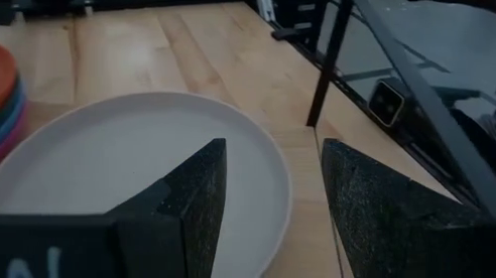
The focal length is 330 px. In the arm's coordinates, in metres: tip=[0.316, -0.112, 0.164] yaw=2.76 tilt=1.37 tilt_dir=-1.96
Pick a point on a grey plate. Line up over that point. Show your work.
Grey plate: pixel (136, 166)
Going straight down, the gripper lands: below the image
Offset right in the image ≈ -0.094 m
Offset up in the image ≈ 0.111 m
Image right, in the arm's axes = (cos(yaw), sin(yaw)) = (cos(2.76), sin(2.76)) = (-0.928, 0.372)
Image up, in the arm's axes = (-sin(yaw), cos(yaw)) = (-0.372, -0.928)
Move = offset right × image right + offset up × image up = -0.094 × (-0.928, 0.372) + 0.111 × (-0.372, -0.928) = (0.046, -0.138) m
Goal = tip + move = (0.316, -0.112) + (0.046, -0.138) = (0.362, -0.250) m
Length of the move = √(0.046² + (-0.138)²) = 0.145 m
Lined up already (within 0.02 m)? 0.145 ≥ 0.02, so no
